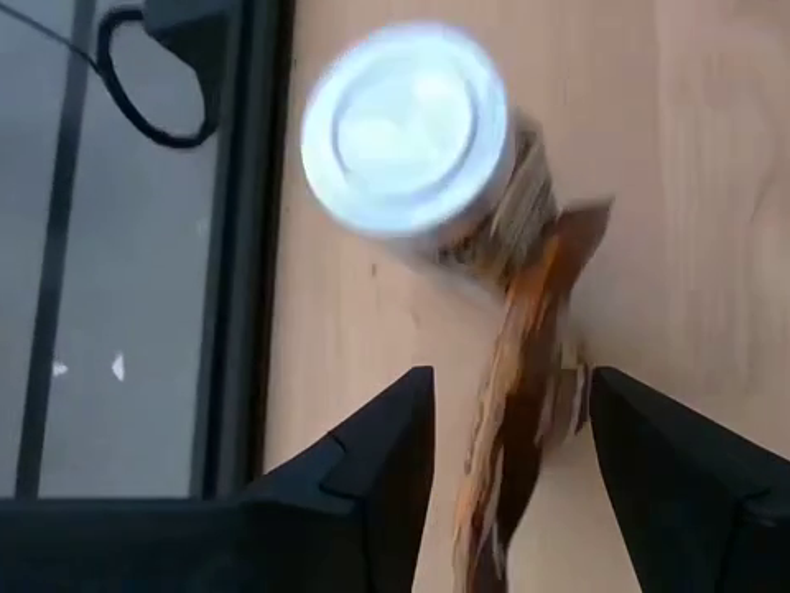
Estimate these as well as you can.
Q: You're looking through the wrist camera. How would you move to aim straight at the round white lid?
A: left by 0.9 inches / up by 2.0 inches
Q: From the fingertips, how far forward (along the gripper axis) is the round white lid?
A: ~0.5 inches
